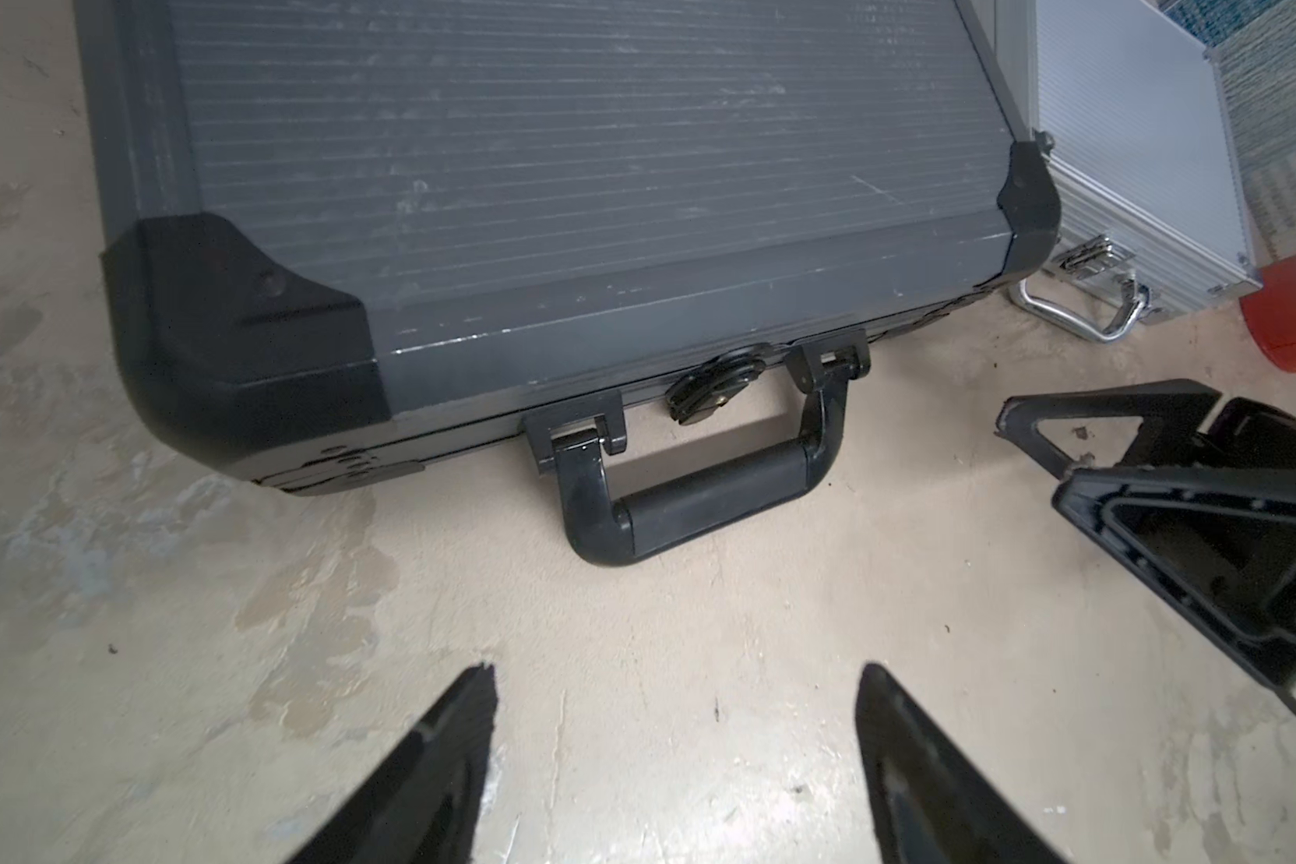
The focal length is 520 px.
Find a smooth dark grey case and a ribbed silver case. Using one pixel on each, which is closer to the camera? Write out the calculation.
Smooth dark grey case: at (480, 178), depth ≈ 14.8 cm
Ribbed silver case: at (1114, 80), depth ≈ 35.2 cm
Compare the depths: 14.8 < 35.2
Closer to the camera: smooth dark grey case
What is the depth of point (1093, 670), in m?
0.297
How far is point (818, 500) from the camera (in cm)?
26.1
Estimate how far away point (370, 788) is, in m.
0.064
